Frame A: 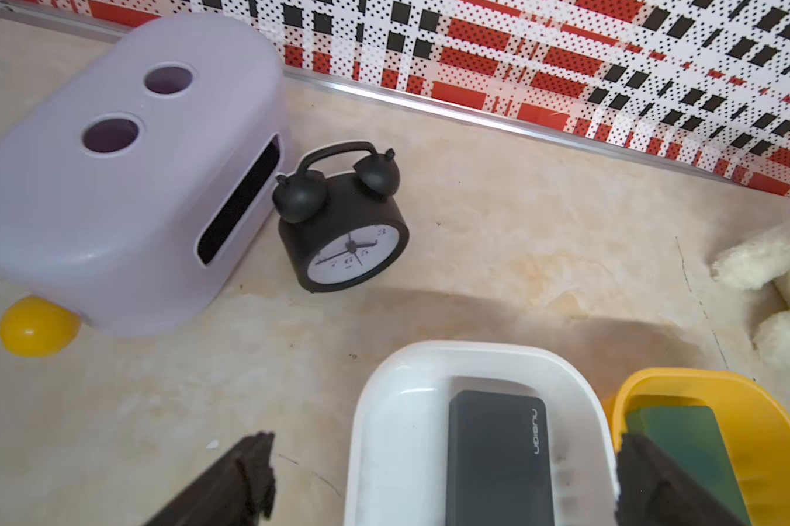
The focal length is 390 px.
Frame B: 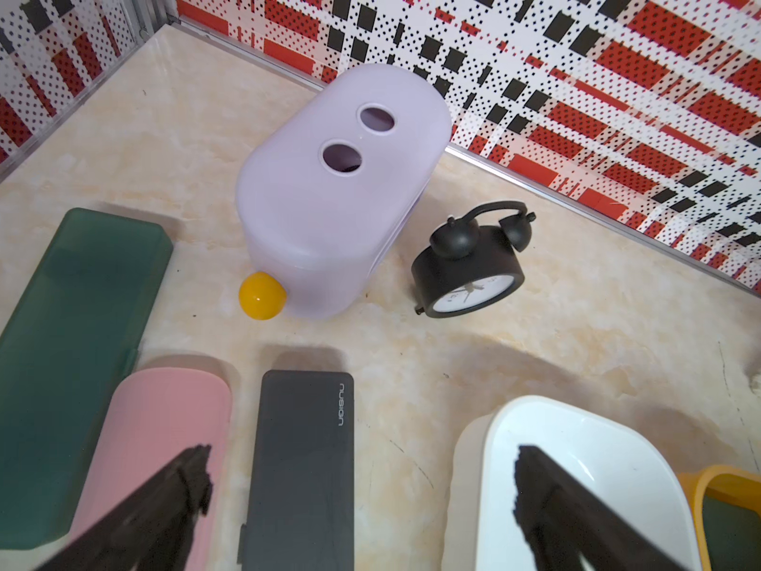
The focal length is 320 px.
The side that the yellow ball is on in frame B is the left.
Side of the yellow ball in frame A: left.
